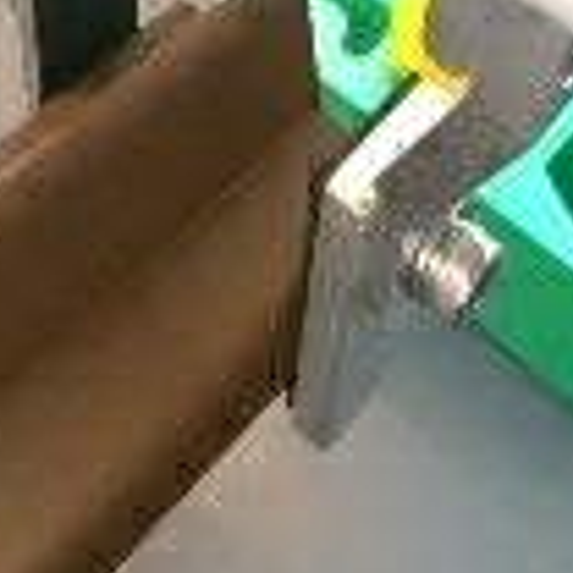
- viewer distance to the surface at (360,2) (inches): 17.8
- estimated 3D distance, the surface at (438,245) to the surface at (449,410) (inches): 10.8
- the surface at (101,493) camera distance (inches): 4.6
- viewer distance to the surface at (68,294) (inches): 5.0
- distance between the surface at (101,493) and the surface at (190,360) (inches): 0.8
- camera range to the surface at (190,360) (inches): 5.0
